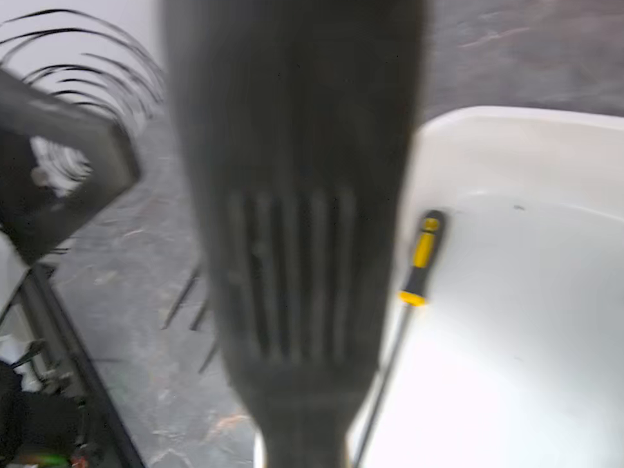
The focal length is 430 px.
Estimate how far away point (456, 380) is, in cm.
25.9
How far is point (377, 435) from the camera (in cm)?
27.6
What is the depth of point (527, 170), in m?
0.253
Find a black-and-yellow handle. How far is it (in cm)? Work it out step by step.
Location: (413, 290)
Edges: (410, 304), (435, 209)
Span in the image = sqrt((435 - 410)^2 + (304 - 209)^2) = 98 px
Real span ≈ 6.1 cm
Distance from the camera = focal length * real span / span in the image = 430 * 6.1 / 98 = 26.8 cm
